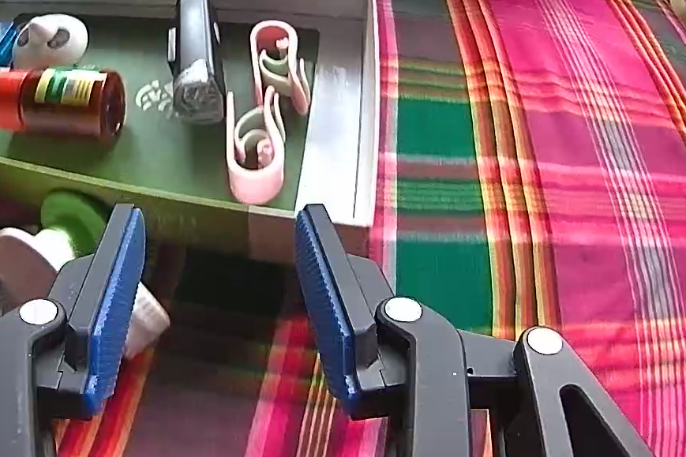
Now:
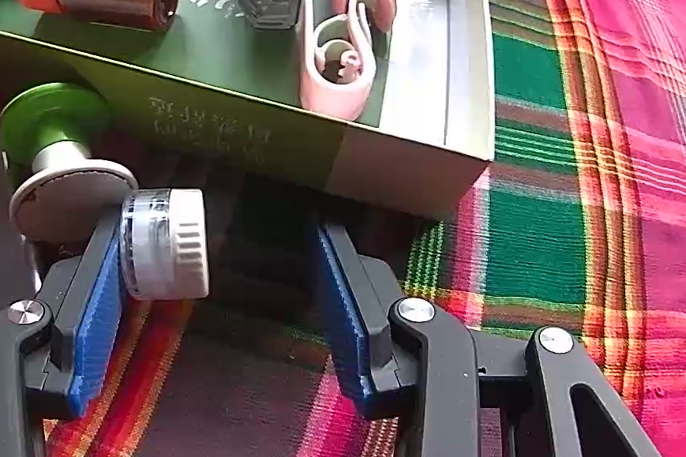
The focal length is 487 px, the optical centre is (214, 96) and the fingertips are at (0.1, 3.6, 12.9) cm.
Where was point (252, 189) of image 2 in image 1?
[192, 259]
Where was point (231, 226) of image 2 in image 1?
[177, 290]
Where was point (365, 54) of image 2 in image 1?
[277, 141]
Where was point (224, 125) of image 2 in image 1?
[162, 217]
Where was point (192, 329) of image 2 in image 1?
[153, 372]
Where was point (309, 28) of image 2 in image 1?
[231, 124]
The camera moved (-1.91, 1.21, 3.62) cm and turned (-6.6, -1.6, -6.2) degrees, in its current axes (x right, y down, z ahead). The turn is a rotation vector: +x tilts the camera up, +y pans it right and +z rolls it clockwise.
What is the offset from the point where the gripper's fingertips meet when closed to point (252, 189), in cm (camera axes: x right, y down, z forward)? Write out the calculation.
Match in image 1: (192, 259)
Lens distortion: small
Corrected for the turn = (192, 259) rotated by (6.6, 1.6, 6.2) degrees = (192, 196)
Parallax in x = 192 - 252 = -60 px
Pixels from centre = 192 - 214 = -22 px
Depth = (focal length * move right - pixels from centre * move ahead) / parallax = (487 * (-1.91) - (-22) * 3.62) / (-60) = (-930.17 - (-79.64)) / (-60) = -850.53 / (-60) = 14.2 cm
Right of the camera = (x - centre x) * depth / focal length = (252 - 214) * 14.2 / 487 = 1.1 cm
Down from the camera = (y - centre y) * depth / focal length = (189 - 96) * 14.2 / 487 = 2.7 cm
From the fingertips = (right, down, depth) - fingertips = (1.1, 2.7, 14.2) - (0.1, 3.6, 12.9) = (1.0, -0.9, 1.3) cm
Is that point where the fingertips would close? maybe
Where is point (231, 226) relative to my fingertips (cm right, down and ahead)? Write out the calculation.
Match in image 1: (177, 290)
Lens distortion: too large to triangulate
Estimated depth ≈ 13.2 cm
Right of the camera = (x - centre x) * depth / focal length = (231 - 214) * 13.2 / 487 = 0.5 cm
Down from the camera = (y - centre y) * depth / focal length = (226 - 96) * 13.2 / 487 = 3.5 cm
From the fingertips = (right, down, depth) - fingertips = (0.5, 3.5, 13.2) - (0.1, 3.6, 12.9) = (0.4, -0.1, 0.3) cm
Is that point where the fingertips would close? yes
